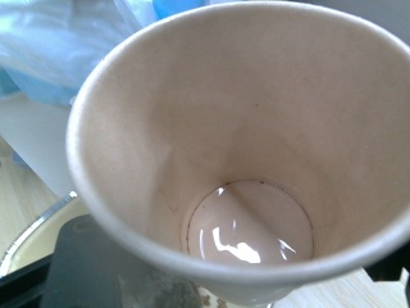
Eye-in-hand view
What's the distance to pixel (55, 108) from the camera position (inches)? Roughly is fine. Answer in JSON. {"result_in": 8}
Distance of pixel (122, 29) from the lens (inches)? Roughly is fine. Answer in JSON. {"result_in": 6}
Compute the depth of pixel (38, 165) in camera coordinates. (in inches) Roughly is fine. Answer in JSON. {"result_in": 11}
Pixel (85, 74) — depth (inches)? Roughly is fine. Answer in JSON. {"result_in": 6}
What depth would a depth sensor at the camera report for pixel (9, 190) (inches)? Roughly is fine. Answer in JSON. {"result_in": 13}
Range to pixel (40, 235) (inches)? Roughly is fine. Answer in JSON. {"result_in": 7}
Distance between pixel (2, 118) and pixel (9, 190) please
(in inches) Roughly is fine. Answer in JSON. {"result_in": 6}
Is the separation between pixel (2, 118) and the camera under 17 in? Answer in JSON. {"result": true}
